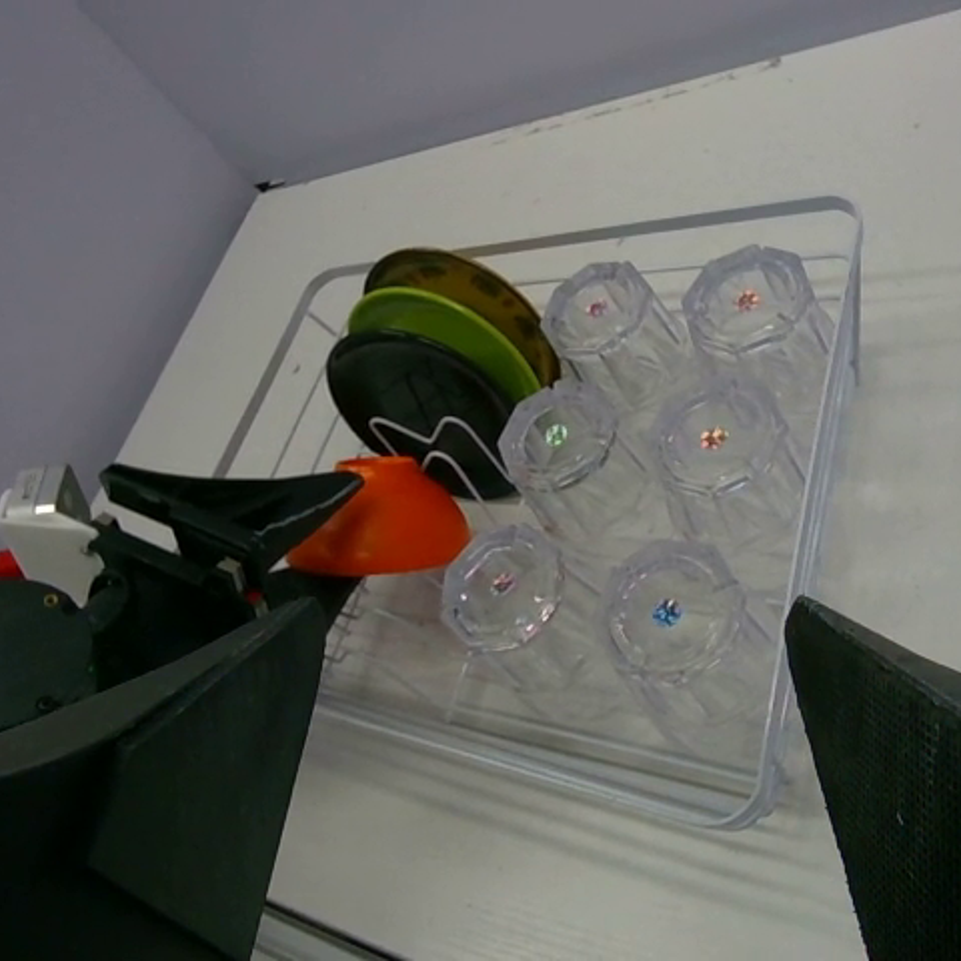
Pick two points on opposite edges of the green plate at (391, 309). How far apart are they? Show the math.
True span ≈ 12.0 cm
Edges: (360, 300), (534, 372)
Span in pixels = √((534 - 360)² + (372 - 300)²) = 188 px
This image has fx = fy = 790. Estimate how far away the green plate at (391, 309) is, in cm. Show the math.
Distance = focal length × true span / span in pixels = 790 × 12.0 / 188 = 50.4 cm
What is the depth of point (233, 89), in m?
0.90
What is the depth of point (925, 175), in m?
0.51
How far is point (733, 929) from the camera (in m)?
0.36
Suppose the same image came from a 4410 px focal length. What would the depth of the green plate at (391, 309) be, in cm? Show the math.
Distance = focal length × true span / span in pixels = 4410 × 12.0 / 188 = 281.5 cm
